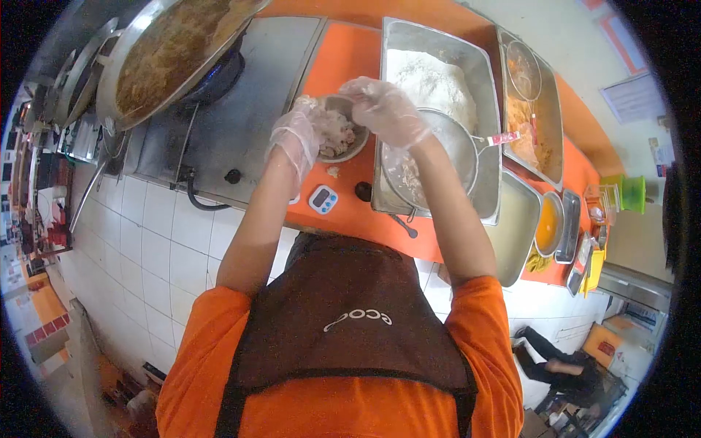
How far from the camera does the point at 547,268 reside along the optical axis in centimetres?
64.2

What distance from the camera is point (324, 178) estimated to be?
0.565m

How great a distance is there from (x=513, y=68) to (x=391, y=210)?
33.31 inches

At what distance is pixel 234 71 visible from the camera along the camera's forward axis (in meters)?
0.549

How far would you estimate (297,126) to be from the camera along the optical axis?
32.9 centimetres

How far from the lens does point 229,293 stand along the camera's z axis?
300 mm

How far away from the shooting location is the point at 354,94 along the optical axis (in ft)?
0.979

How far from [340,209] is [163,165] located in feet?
1.832

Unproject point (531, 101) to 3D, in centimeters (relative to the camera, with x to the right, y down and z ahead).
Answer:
(73.7, -44.2, 52.0)

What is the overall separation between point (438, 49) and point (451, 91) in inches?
5.96

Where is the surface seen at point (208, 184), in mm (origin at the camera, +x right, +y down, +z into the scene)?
(-370, -97, 564)

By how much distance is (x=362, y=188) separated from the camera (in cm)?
54.9

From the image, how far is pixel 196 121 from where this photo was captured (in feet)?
1.765

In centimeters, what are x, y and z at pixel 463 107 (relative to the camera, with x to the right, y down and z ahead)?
(37.8, -33.0, 53.6)

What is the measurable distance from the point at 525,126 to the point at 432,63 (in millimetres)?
411

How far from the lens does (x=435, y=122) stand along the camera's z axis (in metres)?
0.465

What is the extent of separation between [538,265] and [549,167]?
0.401m

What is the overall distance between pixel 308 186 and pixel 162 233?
5.420 feet
